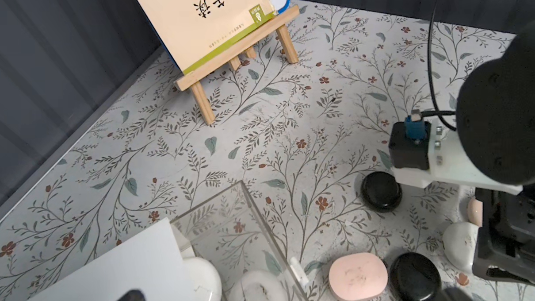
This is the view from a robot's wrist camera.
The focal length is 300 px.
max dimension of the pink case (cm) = 5.8
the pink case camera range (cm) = 29.4
